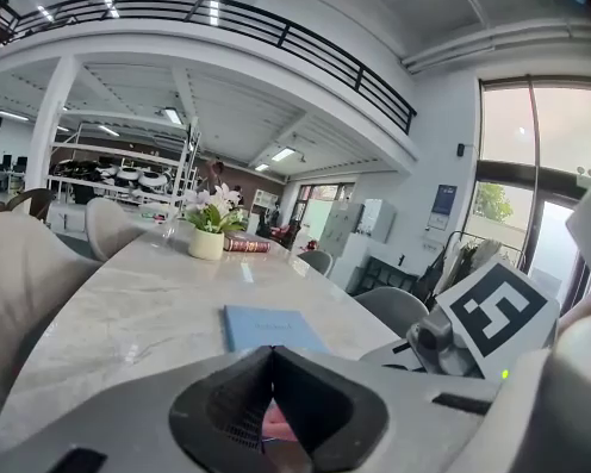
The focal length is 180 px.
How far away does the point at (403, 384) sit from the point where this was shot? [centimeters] 5.1 centimeters.
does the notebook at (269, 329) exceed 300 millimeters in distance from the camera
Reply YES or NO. NO.
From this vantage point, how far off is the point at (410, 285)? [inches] 95.1 inches.
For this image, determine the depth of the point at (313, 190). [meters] 5.340 meters.
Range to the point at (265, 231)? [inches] 211.4 inches.
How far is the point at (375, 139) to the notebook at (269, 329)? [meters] 3.061 meters.
